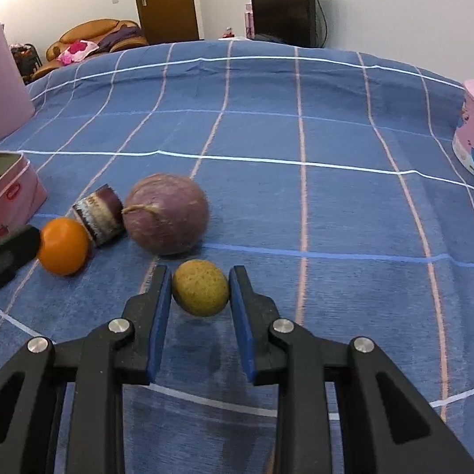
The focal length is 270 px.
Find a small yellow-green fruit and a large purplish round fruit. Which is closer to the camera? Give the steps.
Small yellow-green fruit: at (200, 287), depth ≈ 10.9 cm
Large purplish round fruit: at (167, 214), depth ≈ 13.8 cm
Comparison: 10.9 < 13.8
Closer to the camera: small yellow-green fruit
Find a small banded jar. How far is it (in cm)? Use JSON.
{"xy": [99, 218], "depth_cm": 16.4}
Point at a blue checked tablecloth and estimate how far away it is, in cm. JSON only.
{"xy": [326, 208], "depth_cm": 17.6}
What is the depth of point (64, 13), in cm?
298.0
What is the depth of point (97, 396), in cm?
4.8
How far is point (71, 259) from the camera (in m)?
0.154
